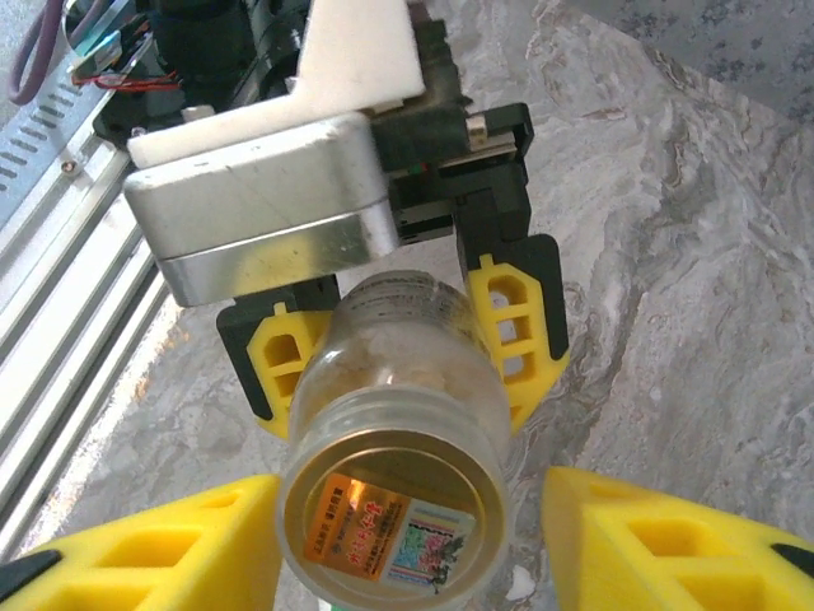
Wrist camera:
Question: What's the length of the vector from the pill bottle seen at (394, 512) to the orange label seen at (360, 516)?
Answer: 0.2 inches

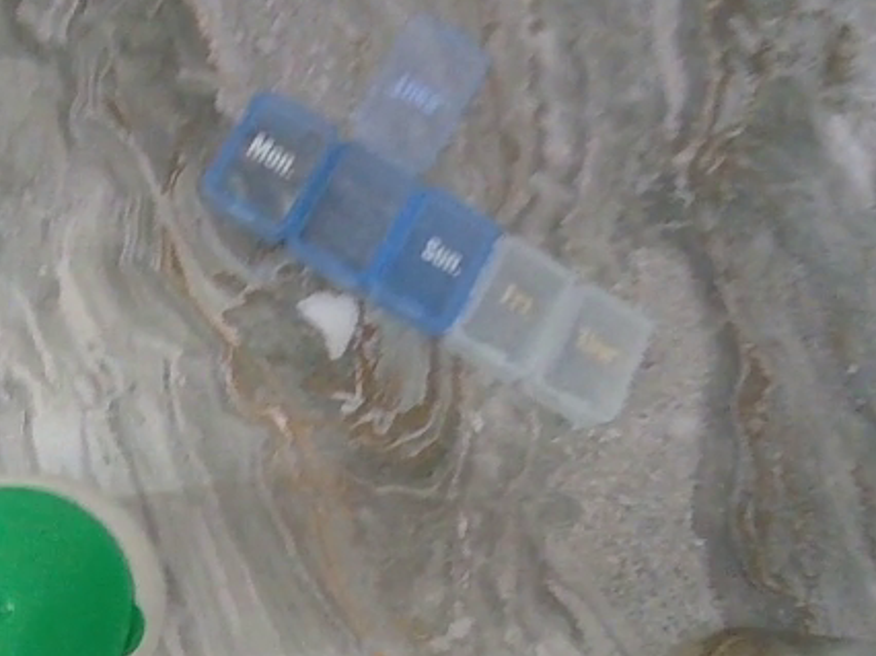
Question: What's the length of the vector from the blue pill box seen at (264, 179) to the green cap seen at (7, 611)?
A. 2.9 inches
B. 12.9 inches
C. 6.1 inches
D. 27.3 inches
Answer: C

